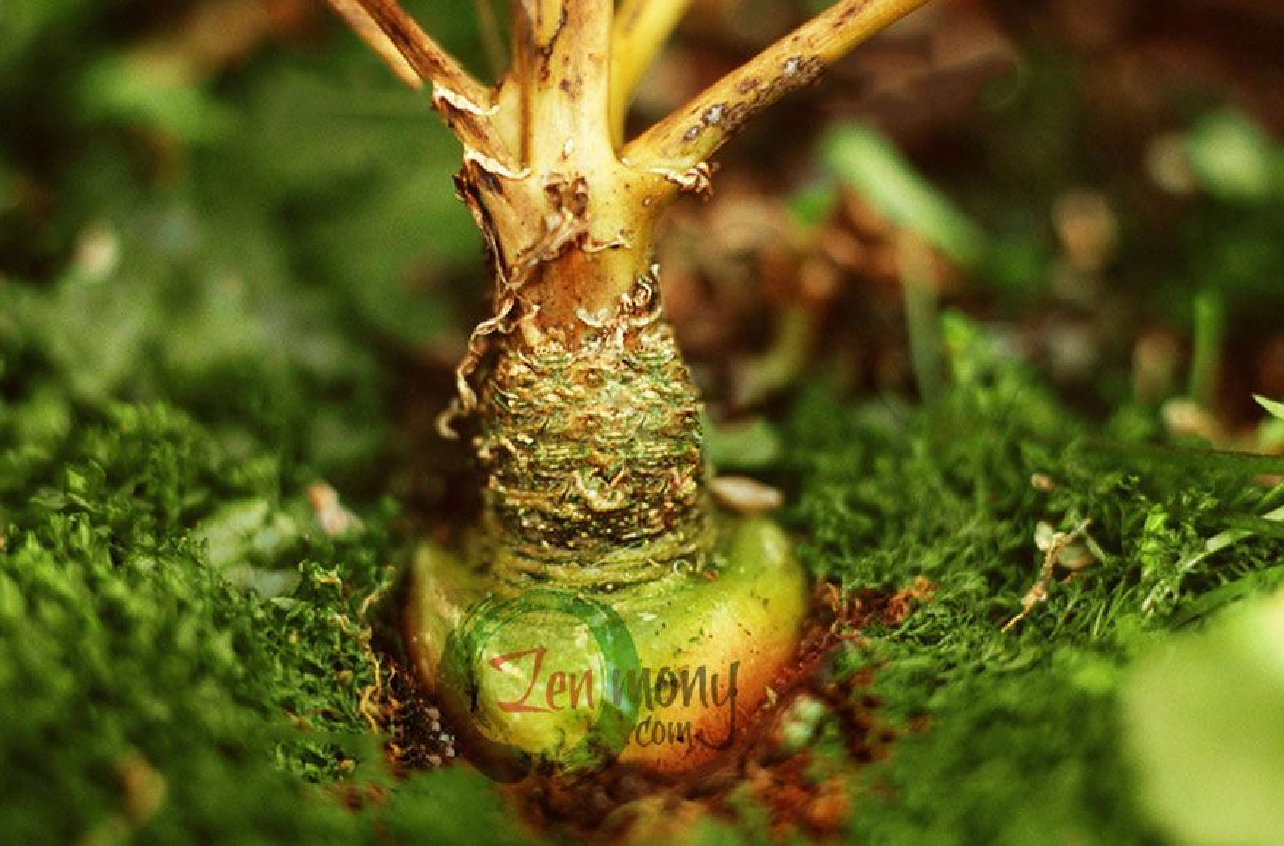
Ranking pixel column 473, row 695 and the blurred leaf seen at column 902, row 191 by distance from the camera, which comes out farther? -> My answer is the blurred leaf seen at column 902, row 191.
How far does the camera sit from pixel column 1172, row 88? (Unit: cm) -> 30.1 cm, roughly.
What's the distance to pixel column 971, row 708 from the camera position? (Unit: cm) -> About 18.3 cm.
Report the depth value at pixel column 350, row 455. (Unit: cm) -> Around 23.4 cm.
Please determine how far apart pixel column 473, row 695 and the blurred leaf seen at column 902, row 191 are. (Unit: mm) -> That's roughly 124 mm.
